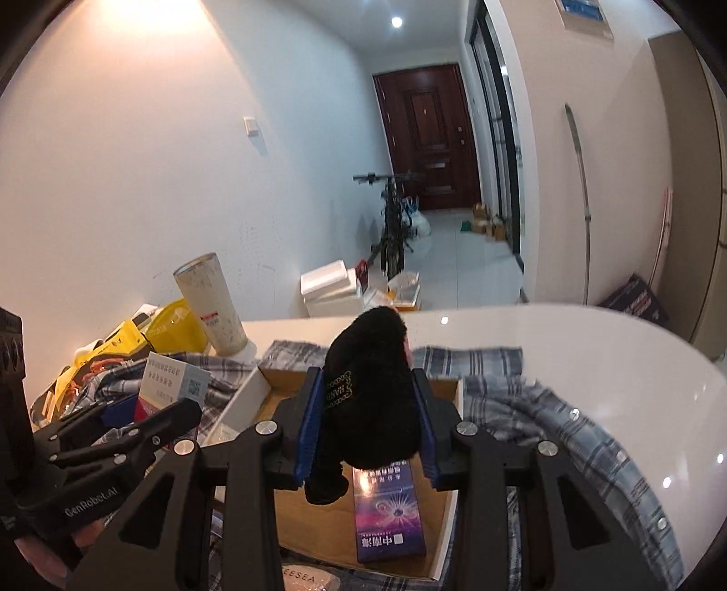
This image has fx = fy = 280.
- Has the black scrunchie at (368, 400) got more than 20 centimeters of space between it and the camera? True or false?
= False.
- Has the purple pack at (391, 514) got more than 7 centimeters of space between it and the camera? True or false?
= True.
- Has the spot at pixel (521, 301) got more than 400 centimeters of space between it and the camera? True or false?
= False.
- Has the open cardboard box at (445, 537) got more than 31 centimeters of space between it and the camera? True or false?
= False.
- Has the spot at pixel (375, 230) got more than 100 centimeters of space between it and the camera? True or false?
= True.
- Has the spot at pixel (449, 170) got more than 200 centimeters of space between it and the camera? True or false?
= True.
